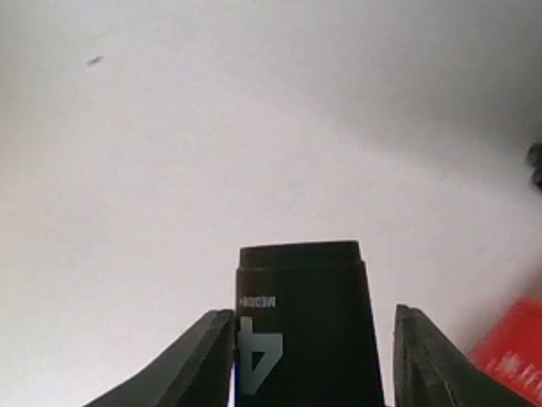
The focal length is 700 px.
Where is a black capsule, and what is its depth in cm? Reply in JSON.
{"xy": [304, 349], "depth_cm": 12.8}
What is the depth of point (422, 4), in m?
0.217
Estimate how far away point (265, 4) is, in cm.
22.2
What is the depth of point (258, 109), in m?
0.225
